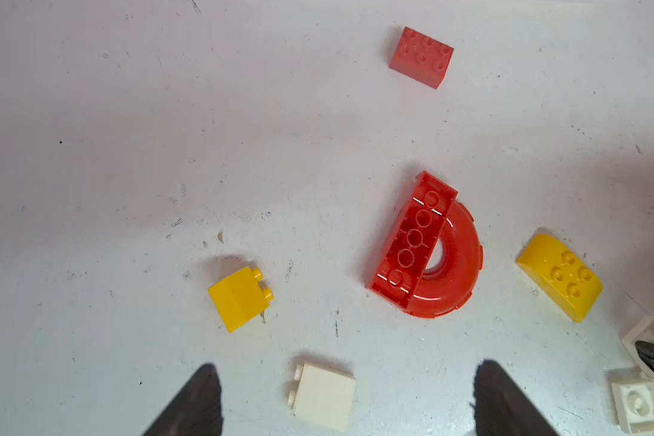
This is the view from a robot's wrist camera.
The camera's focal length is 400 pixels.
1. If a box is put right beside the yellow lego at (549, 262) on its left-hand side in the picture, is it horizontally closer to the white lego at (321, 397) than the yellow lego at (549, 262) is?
yes
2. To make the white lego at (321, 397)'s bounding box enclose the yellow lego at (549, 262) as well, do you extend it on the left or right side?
right
